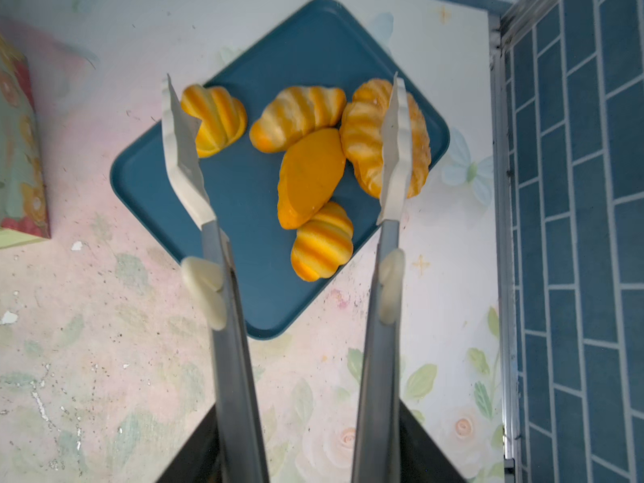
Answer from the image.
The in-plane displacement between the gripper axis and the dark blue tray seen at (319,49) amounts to 2.8 centimetres right and 15.4 centimetres up.
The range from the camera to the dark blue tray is 37.7 centimetres.
